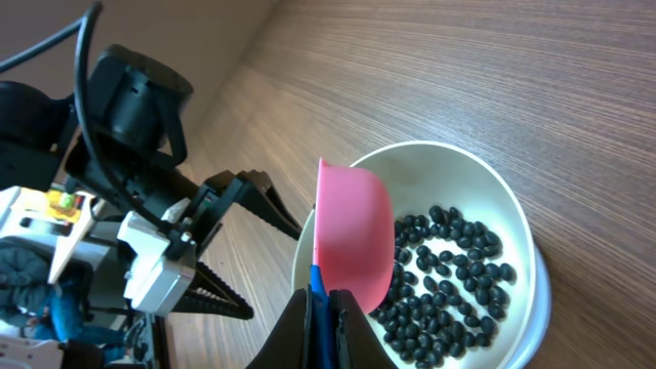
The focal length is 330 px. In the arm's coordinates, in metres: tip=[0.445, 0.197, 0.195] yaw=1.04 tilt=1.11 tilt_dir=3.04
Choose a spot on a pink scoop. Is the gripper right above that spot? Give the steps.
Pink scoop: pixel (354, 215)
Spot straight below the gripper: (492, 342)
Gap right in the image ~ -0.005 m
Gap up in the image ~ 0.039 m
Image right, in the arm's axes = (cos(yaw), sin(yaw)) = (cos(1.04), sin(1.04)) = (0.506, 0.862)
Image up, in the arm's axes = (-sin(yaw), cos(yaw)) = (-0.862, 0.506)
Move = gap right * image right + gap up * image up = -0.005 * (0.506, 0.862) + 0.039 * (-0.862, 0.506) = (-0.036, 0.015) m
Goal = tip + move = (0.445, 0.197) + (-0.036, 0.015) = (0.409, 0.212) m
Distance to move = sqrt((-0.036)**2 + 0.015**2) = 0.039 m
Lined up (within 0.02 m)? 0.039 >= 0.02, so no
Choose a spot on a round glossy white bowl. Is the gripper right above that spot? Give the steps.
Round glossy white bowl: pixel (432, 173)
Spot straight below the gripper: (492, 342)
Gap right in the image ~ -0.010 m
Gap up in the image ~ 0.112 m
Image right, in the arm's axes = (cos(yaw), sin(yaw)) = (cos(1.04), sin(1.04)) = (0.506, 0.862)
Image up, in the arm's axes = (-sin(yaw), cos(yaw)) = (-0.862, 0.506)
Move = gap right * image right + gap up * image up = -0.010 * (0.506, 0.862) + 0.112 * (-0.862, 0.506) = (-0.102, 0.048) m
Goal = tip + move = (0.445, 0.197) + (-0.102, 0.048) = (0.343, 0.245) m
Distance to move = sqrt((-0.102)**2 + 0.048**2) = 0.113 m
Lined up (within 0.02 m)? 0.113 >= 0.02, so no
